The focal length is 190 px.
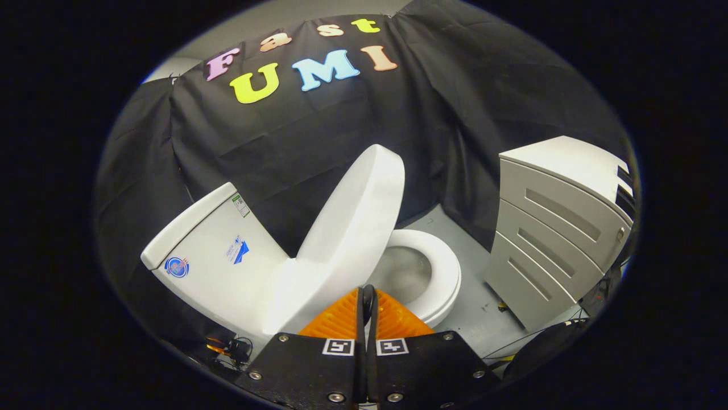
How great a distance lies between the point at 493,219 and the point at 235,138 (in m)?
1.586

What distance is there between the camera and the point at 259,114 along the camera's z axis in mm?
789

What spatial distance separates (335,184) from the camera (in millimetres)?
1042

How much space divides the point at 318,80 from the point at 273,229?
1082 mm

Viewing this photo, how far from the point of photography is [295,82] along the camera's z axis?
0.773 m

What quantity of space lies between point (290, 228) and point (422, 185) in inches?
35.55

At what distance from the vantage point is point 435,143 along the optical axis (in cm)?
105.9

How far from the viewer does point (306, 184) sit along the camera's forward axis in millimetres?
1002

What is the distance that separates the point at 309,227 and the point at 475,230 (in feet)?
3.342

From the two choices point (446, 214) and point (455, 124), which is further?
point (446, 214)

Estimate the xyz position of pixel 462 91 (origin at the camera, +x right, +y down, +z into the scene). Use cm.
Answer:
(50.1, -75.1, 70.3)

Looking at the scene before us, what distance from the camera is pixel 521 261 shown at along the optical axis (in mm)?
357

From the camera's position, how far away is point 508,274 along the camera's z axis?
42.3cm

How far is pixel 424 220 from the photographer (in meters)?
1.178

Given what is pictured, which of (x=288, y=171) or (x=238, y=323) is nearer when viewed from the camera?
(x=238, y=323)

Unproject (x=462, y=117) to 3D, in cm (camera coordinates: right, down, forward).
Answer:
(50.4, -59.6, 79.6)

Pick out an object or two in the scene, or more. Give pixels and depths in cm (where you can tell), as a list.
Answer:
- pale grey drawer cabinet (554, 227)
- seat ring (443, 279)
- tank (214, 251): 28.6 cm
- open bowl (403, 273)

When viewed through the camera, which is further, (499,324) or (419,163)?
(419,163)
